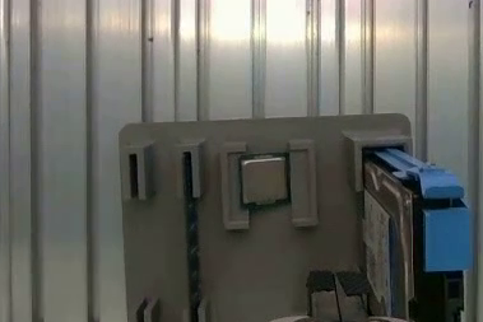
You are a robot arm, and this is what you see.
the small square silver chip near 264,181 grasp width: 3 cm
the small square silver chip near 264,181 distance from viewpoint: 35 cm
